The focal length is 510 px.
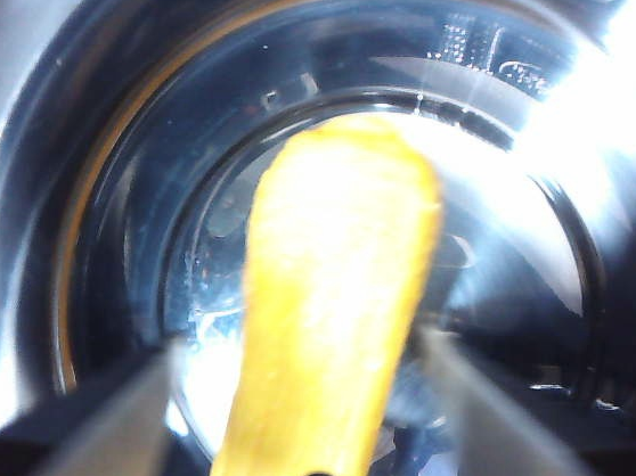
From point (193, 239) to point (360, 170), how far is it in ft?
0.181

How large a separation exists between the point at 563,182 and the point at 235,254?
82 millimetres

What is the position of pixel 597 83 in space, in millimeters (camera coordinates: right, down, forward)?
(54, -30, 101)

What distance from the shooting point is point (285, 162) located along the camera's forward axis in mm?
107

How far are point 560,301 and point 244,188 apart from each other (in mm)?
83

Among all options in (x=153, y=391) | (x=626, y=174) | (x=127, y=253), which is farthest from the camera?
(x=127, y=253)

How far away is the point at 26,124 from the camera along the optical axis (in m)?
0.086

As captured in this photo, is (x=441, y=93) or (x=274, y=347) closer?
(x=274, y=347)

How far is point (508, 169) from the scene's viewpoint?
12.4 cm

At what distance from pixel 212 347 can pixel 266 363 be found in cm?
3.7

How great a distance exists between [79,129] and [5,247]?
0.083 feet

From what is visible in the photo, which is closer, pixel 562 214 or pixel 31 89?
pixel 31 89

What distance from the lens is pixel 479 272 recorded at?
12.5cm

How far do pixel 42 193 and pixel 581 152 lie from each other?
0.110 metres

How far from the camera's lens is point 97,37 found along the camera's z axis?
0.088 metres

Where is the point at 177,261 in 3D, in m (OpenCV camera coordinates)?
(-0.038, 0.006, 0.138)

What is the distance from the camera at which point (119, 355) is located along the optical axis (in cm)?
12.1

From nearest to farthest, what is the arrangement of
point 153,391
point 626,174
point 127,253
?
point 153,391 → point 626,174 → point 127,253

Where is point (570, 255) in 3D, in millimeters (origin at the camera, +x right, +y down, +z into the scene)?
(60, 4, 123)

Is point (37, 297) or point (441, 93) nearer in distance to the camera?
point (37, 297)

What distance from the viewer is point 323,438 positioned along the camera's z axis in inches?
3.76

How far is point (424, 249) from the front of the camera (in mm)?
104

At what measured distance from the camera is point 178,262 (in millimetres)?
138
